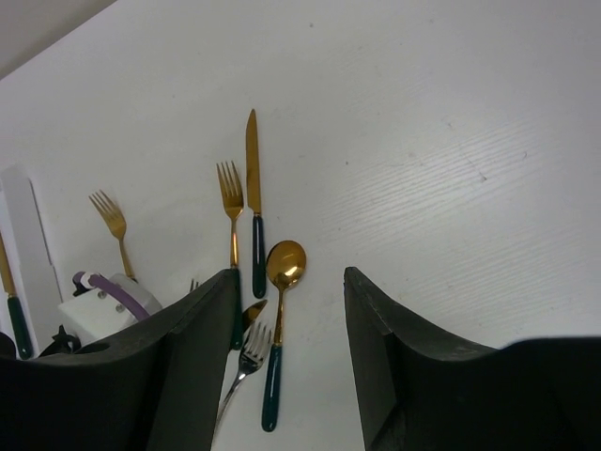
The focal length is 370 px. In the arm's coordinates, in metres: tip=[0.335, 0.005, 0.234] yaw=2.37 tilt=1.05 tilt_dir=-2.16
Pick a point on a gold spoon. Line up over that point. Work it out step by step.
Gold spoon: at (286, 260)
Spot straight below the gripper: (367, 279)
Gap right in the picture ≈ -0.077 m
Gap up in the picture ≈ 0.019 m
Picture right, in the arm's axes = (cos(yaw), sin(yaw)) = (cos(2.37), sin(2.37)) = (-0.717, 0.697)
Picture up, in the arm's axes = (-sin(yaw), cos(yaw)) = (-0.697, -0.717)
Move = gap right × picture right + gap up × picture up = -0.077 × (-0.717, 0.697) + 0.019 × (-0.697, -0.717) = (0.042, -0.067) m
Goal = tip + move = (0.335, 0.005) + (0.042, -0.067) = (0.377, -0.062) m
Distance to move = √(0.042² + (-0.067)²) = 0.079 m
Lined up before the move (within 0.02 m)? 0.079 ≥ 0.02, so no
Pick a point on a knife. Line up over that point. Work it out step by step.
Knife: at (254, 180)
Spot straight below the gripper: (367, 279)
Gap right in the picture ≈ -0.112 m
Gap up in the picture ≈ 0.103 m
Picture right, in the arm's axes = (cos(yaw), sin(yaw)) = (cos(2.37), sin(2.37)) = (-0.717, 0.697)
Picture up, in the arm's axes = (-sin(yaw), cos(yaw)) = (-0.697, -0.717)
Move = gap right × picture right + gap up × picture up = -0.112 × (-0.717, 0.697) + 0.103 × (-0.697, -0.717) = (0.009, -0.152) m
Goal = tip + move = (0.335, 0.005) + (0.009, -0.152) = (0.344, -0.147) m
Distance to move = √(0.009² + (-0.152)²) = 0.152 m
Lined up before the move (within 0.02 m)? 0.152 ≥ 0.02, so no
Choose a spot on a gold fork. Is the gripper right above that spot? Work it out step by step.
Gold fork: at (109, 210)
Spot straight below the gripper: (367, 279)
Gap right in the picture ≈ -0.300 m
Gap up in the picture ≈ 0.085 m
Picture right, in the arm's axes = (cos(yaw), sin(yaw)) = (cos(2.37), sin(2.37)) = (-0.717, 0.697)
Picture up, in the arm's axes = (-sin(yaw), cos(yaw)) = (-0.697, -0.717)
Move = gap right × picture right + gap up × picture up = -0.300 × (-0.717, 0.697) + 0.085 × (-0.697, -0.717) = (0.156, -0.270) m
Goal = tip + move = (0.335, 0.005) + (0.156, -0.270) = (0.491, -0.265) m
Distance to move = √(0.156² + (-0.270)²) = 0.312 m
Lined up (within 0.02 m)? 0.312 ≥ 0.02, so no
